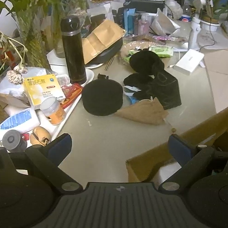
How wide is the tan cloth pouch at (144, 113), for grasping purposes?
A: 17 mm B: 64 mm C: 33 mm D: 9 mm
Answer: B
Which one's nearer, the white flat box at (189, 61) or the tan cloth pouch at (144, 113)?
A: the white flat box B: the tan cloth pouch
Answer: B
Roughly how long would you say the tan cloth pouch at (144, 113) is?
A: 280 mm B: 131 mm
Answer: B
